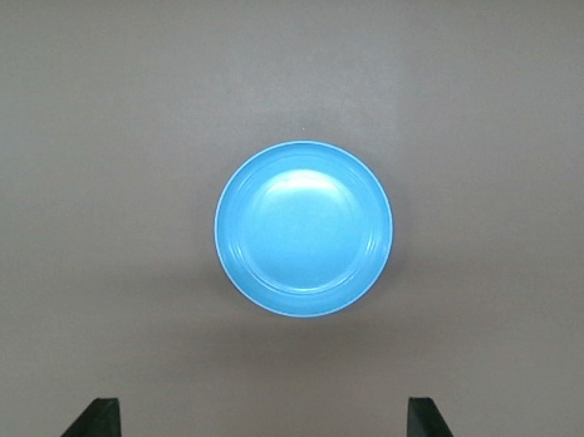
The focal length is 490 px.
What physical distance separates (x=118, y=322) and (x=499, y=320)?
452 millimetres

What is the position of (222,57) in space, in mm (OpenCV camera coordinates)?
(-77, -181, 548)

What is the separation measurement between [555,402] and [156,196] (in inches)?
21.17

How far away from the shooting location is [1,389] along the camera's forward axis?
0.587 metres

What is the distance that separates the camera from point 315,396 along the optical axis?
0.583 metres

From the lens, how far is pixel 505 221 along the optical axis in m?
0.561

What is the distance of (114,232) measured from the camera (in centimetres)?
56.8

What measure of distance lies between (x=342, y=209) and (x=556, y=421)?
1.217ft

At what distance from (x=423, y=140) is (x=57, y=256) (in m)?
0.447

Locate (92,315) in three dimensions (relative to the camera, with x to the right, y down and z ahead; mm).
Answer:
(-238, 116, 578)

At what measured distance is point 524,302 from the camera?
569mm

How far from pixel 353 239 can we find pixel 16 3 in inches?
18.21

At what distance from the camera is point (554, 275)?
0.566 metres

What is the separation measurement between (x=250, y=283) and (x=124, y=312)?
0.513ft

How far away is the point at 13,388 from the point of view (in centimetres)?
58.7

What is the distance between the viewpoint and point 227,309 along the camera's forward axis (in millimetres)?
575

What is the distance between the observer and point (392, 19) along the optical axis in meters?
0.542

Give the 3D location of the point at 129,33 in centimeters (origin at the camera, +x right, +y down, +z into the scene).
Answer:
(-18.2, -20.8, 54.7)
